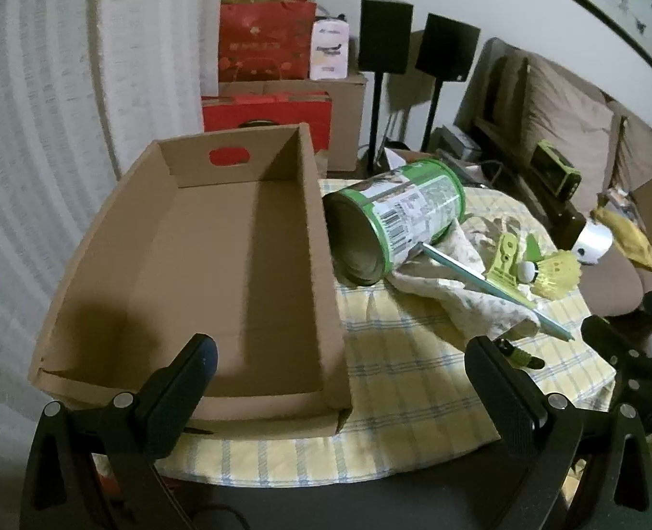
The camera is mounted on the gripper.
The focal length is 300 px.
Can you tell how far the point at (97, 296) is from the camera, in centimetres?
22.2 cm

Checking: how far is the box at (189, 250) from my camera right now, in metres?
0.330 m

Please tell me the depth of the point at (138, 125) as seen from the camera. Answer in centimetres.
30.7 cm

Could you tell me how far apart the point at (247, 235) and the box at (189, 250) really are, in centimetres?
7.5 cm

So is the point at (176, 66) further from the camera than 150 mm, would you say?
yes

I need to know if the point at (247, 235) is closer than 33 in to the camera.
yes

